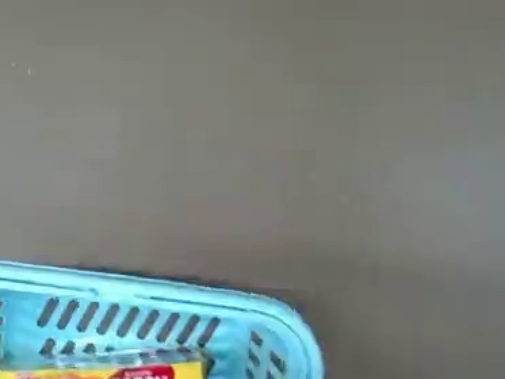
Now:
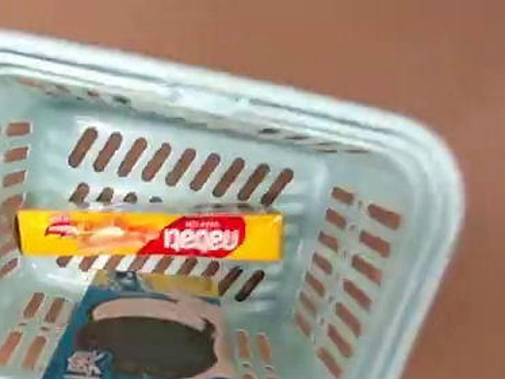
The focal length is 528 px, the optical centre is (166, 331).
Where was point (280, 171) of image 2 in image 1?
[210, 319]
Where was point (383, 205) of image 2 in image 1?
[276, 352]
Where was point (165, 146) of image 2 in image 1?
[114, 307]
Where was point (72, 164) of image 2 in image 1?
[40, 325]
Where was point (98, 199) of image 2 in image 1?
[62, 351]
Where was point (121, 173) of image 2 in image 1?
[80, 329]
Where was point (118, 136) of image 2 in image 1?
[75, 302]
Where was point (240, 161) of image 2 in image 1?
[175, 315]
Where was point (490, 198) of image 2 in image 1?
[387, 327]
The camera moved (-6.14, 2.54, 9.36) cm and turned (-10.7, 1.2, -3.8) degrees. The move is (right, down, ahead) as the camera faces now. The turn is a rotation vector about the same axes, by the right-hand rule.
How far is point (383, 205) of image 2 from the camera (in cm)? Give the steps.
Match in image 1: (276, 352)
Lens distortion: small
Corrected for the turn = (276, 352) rotated by (10.7, -1.2, 3.8) degrees = (267, 260)
Disparity in x = 267 - 383 = -116 px
Pixels from centre = 267 - 166 = 101 px
Depth = (focal length * move right - pixels from centre * move ahead) / disparity = (528 * (-6.14) - 101 * 9.36) / (-116) = (-3241.92 - 945.36) / (-116) = -4187.28 / (-116) = 36.1 cm
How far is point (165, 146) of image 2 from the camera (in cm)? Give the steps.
Match in image 1: (114, 307)
Lens distortion: small
Corrected for the turn = (114, 307) rotated by (10.7, -1.2, 3.8) degrees = (106, 202)
Disparity in x = 106 - 165 = -59 px
Pixels from centre = 106 - 166 = -60 px
Depth = (focal length * move right - pixels from centre * move ahead) / disparity = (528 * (-6.14) - (-60) * 9.36) / (-59) = (-3241.92 - (-561.6)) / (-59) = -2680.32 / (-59) = 45.4 cm
